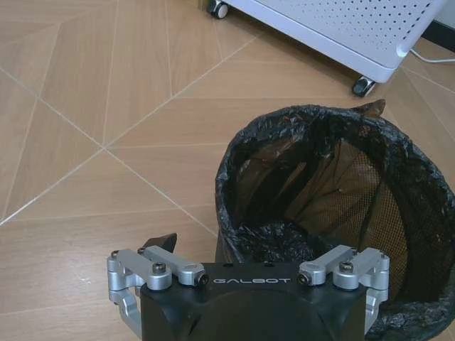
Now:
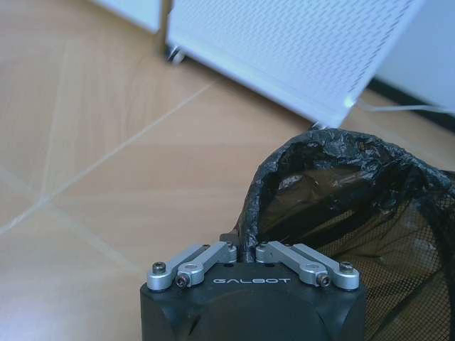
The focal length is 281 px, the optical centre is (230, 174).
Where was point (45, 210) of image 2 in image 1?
[106, 155]
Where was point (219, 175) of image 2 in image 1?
hidden
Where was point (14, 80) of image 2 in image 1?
[74, 39]
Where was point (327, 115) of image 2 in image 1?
[375, 69]
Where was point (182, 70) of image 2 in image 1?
[226, 24]
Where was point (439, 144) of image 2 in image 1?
out of view
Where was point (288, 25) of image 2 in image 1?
out of view
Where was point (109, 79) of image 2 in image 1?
[156, 36]
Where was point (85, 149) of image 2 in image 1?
[137, 102]
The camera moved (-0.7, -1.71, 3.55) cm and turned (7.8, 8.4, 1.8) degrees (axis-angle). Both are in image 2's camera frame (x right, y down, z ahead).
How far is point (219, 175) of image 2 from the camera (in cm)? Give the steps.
Same point in image 1: hidden, so can't triangulate
Estimated depth ≈ 59.3 cm
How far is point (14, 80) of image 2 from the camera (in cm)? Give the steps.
Same point in image 1: (74, 39)
Lens distortion: small
Corrected for the turn = (74, 39) rotated by (-7.8, -8.4, -1.8) degrees = (22, 79)
Parallax in x = 22 − 14 = 8 px, too small to triangulate
Estimated depth ≈ 61.0 cm
